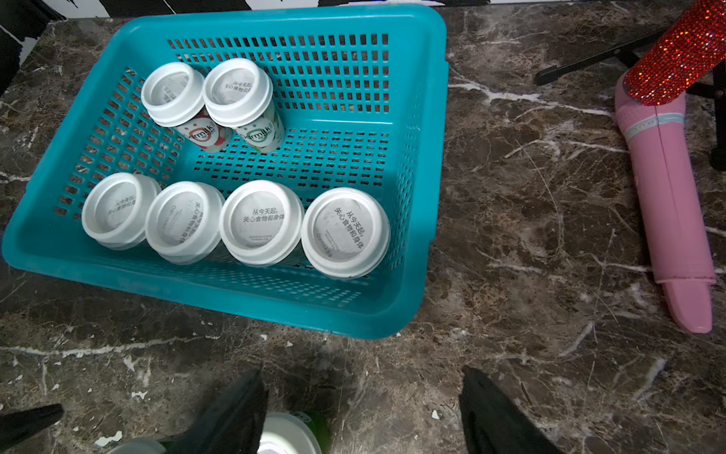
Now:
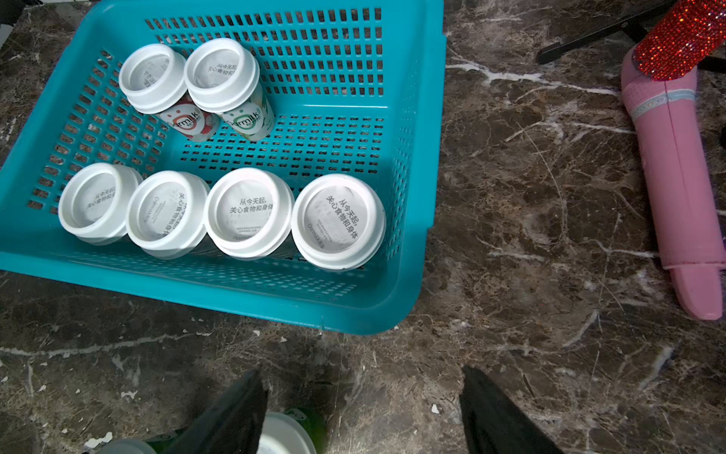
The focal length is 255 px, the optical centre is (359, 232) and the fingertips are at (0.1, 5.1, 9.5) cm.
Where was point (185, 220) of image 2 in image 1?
[201, 227]
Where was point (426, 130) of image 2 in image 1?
[429, 147]
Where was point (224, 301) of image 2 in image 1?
[234, 304]
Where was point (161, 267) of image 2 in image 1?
[176, 272]
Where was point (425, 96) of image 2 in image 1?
[429, 115]
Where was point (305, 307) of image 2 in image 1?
[312, 312]
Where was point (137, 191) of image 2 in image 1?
[156, 199]
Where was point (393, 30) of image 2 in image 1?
[399, 54]
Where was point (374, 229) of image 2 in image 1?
[379, 240]
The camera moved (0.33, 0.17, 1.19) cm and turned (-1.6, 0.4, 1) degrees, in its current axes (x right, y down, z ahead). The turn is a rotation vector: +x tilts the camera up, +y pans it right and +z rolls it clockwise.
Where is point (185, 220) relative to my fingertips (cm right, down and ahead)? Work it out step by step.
In image 1: (201, 227)
Lens distortion: small
Without the rotation = (201, 227) rotated by (1.6, -0.4, -1) degrees = (198, 223)
Shift in x = 198 - 185 = 13 px
Pixels from centre = 198 - 359 = -161 px
Depth = (focal length * move right - pixels from centre * move ahead) / shift = (255 * 0.33 - (-161) * 1.19) / 13 = (84.15 - (-191.59)) / 13 = 275.74 / 13 = 21.2 cm
Right of the camera = (x - centre x) * depth / focal length = (185 - 359) * 21.2 / 255 = -14.5 cm
Down from the camera = (y - centre y) * depth / focal length = (220 - 232) * 21.2 / 255 = -1.0 cm
From the fingertips = (right, down, depth) - fingertips = (-14.5, -1.0, 21.2) - (0.1, 5.1, 9.5) = (-14.6, -6.1, 11.7) cm
If I closed now, would that point be between the fingertips? no
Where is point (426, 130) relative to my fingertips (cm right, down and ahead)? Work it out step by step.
In image 1: (429, 147)
Lens distortion: small, but non-square pixels can throw off triangulation
Estimated depth: about 16.9 cm
Right of the camera: about 4.5 cm
Down from the camera: about -6.3 cm
From the fingertips = (right, down, depth) - fingertips = (4.5, -6.3, 16.9) - (0.1, 5.1, 9.5) = (4.4, -11.4, 7.4) cm
If I closed now, would that point be between the fingertips? no
